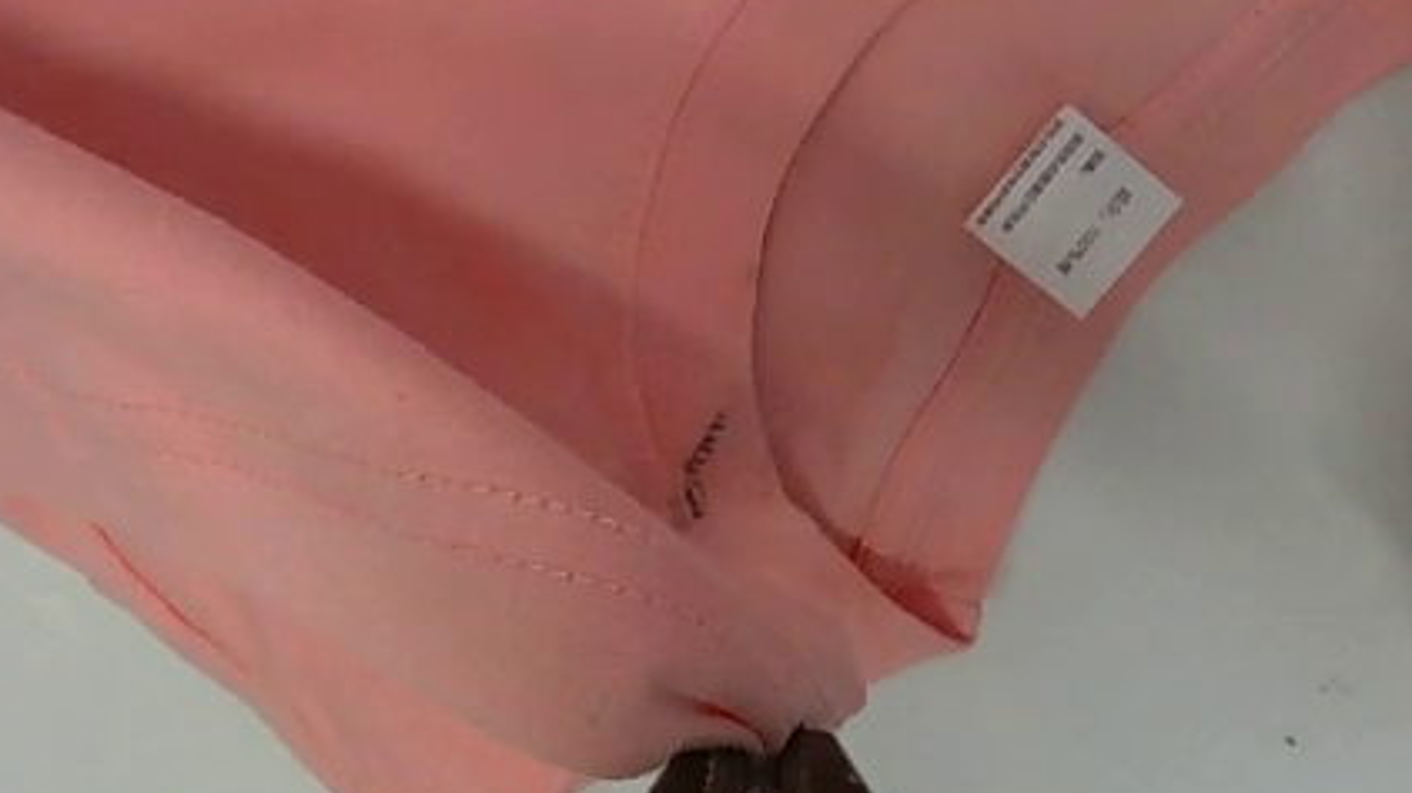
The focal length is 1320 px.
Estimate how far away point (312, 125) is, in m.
0.208
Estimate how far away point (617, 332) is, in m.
0.228
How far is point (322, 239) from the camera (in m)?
0.218
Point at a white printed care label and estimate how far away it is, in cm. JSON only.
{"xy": [1075, 212], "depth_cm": 21.3}
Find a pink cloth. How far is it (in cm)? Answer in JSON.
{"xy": [389, 205], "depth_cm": 21.6}
